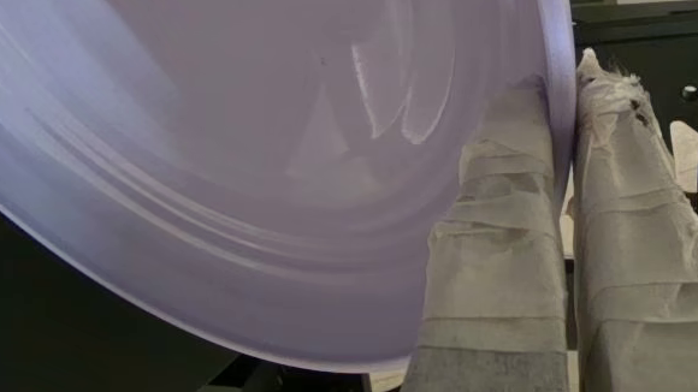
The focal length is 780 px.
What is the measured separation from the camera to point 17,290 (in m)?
0.282

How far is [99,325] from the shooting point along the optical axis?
1.003 feet

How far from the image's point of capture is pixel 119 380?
318 mm

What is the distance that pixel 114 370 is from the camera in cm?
31.6

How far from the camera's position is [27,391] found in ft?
0.969

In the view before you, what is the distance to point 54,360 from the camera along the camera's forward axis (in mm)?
299

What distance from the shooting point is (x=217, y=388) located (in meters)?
0.419

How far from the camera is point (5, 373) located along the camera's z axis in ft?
0.947
